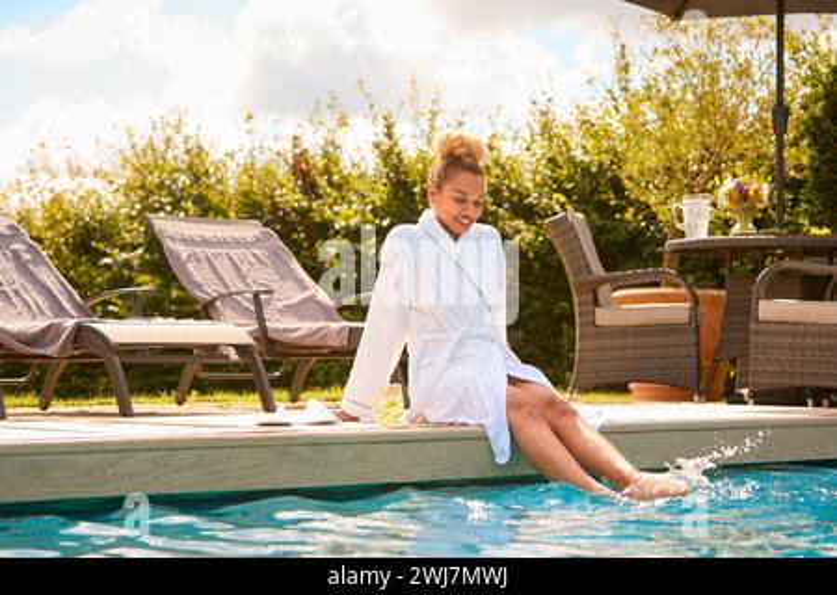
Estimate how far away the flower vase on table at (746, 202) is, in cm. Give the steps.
Edge pixels: (737, 177), (737, 235)
Actual size ≈ 31.0 cm
Size in the image = 235 - 177 = 58 px
Focal length ≈ 1450 px
Distance = focal length · actual size / size in the image = 1450 · 31.0 / 58 = 775.0 cm
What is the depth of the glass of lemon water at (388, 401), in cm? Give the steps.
Edge pixels: (396, 382), (386, 426)
Actual size ≈ 15.4 cm
Size in the image = √((396 - 386)² + (426 - 382)²) = 45 px
Distance = focal length · actual size / size in the image = 1450 · 15.4 / 45 = 496.2 cm
